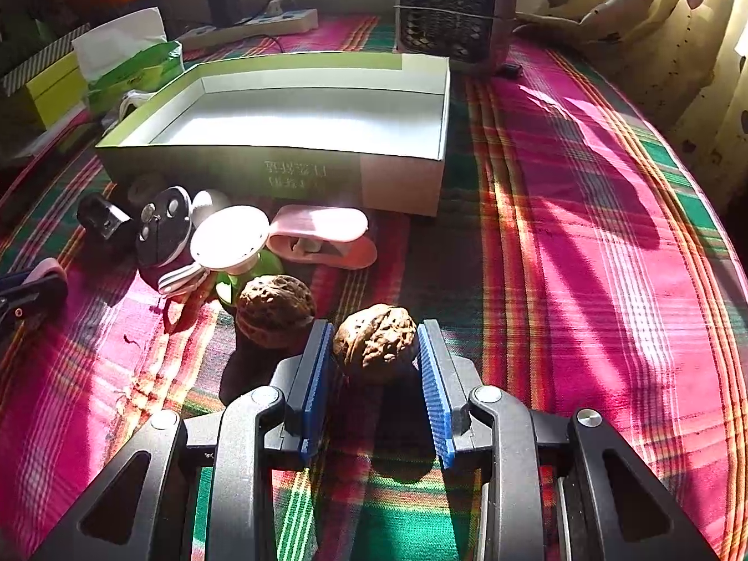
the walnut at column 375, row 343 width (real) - 3 cm
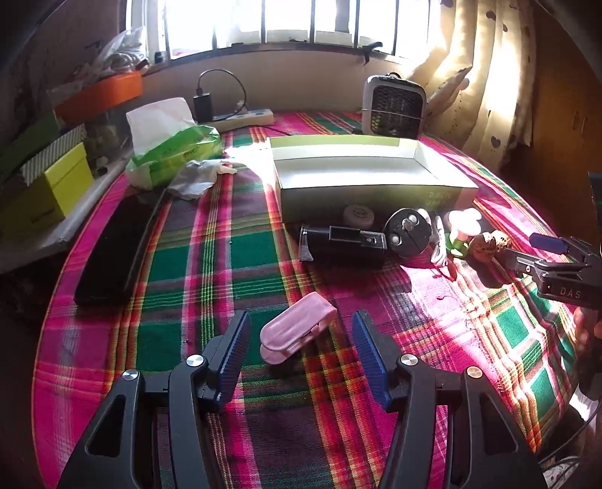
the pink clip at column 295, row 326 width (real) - 2 cm
